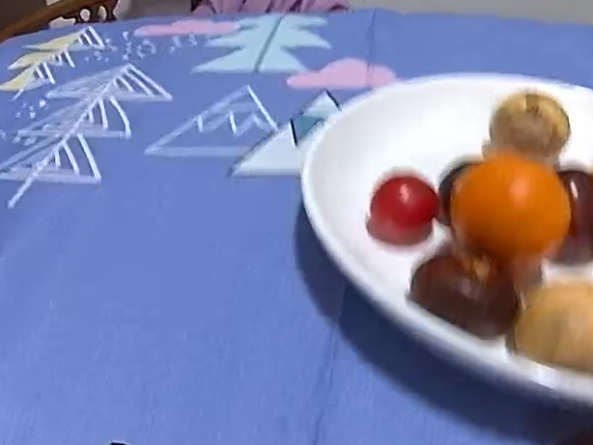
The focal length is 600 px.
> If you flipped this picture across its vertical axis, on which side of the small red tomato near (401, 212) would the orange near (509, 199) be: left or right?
left
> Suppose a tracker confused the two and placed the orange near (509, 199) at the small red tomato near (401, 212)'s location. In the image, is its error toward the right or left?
left
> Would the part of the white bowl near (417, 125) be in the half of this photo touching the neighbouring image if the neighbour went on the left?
no
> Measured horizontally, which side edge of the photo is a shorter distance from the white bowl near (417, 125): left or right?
right
